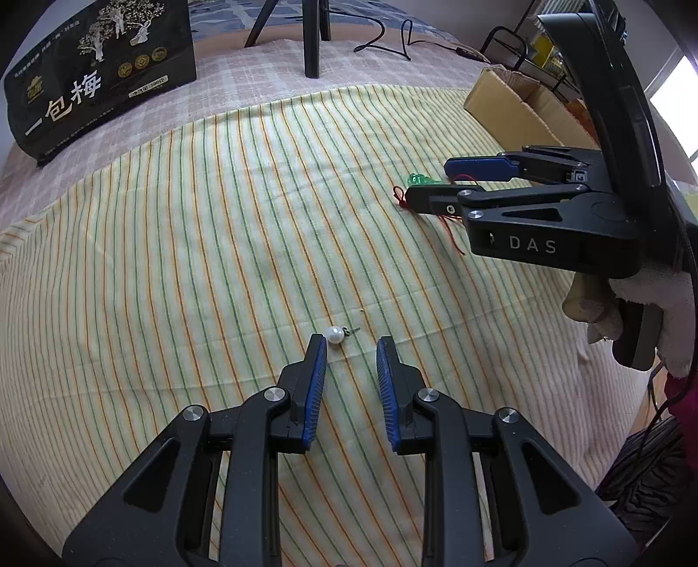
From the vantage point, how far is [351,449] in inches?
4.51

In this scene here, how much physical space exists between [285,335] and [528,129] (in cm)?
27.7

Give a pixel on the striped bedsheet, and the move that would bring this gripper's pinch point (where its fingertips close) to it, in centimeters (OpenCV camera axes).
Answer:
(196, 227), offset (-9.0, -6.3, 0.9)

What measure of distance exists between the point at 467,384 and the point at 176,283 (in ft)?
0.572

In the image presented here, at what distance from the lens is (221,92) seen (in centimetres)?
19.1

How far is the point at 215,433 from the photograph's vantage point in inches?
2.42

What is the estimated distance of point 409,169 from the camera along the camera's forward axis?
0.188m

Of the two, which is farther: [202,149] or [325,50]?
[325,50]

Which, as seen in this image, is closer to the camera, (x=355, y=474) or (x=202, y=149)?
(x=355, y=474)

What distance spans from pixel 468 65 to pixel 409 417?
54.8 centimetres

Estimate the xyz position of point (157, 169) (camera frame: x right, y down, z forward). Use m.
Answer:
(-0.139, -0.076, 0.146)

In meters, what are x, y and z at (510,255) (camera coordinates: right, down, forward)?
(0.066, -0.008, 0.097)

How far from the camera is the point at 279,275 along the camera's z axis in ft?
0.457

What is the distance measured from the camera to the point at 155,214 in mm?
135

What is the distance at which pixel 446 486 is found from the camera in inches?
1.66

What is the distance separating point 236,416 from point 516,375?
0.167m

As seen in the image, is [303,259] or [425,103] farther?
[425,103]

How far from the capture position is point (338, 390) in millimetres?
125
